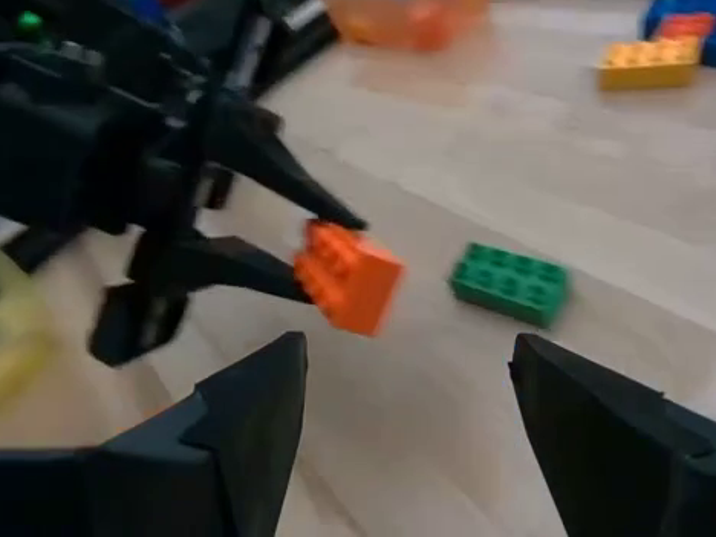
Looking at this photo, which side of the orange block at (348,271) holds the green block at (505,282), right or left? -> right
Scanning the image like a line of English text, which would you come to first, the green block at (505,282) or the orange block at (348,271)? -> the orange block
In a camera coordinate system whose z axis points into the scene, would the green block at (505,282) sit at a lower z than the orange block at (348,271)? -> no
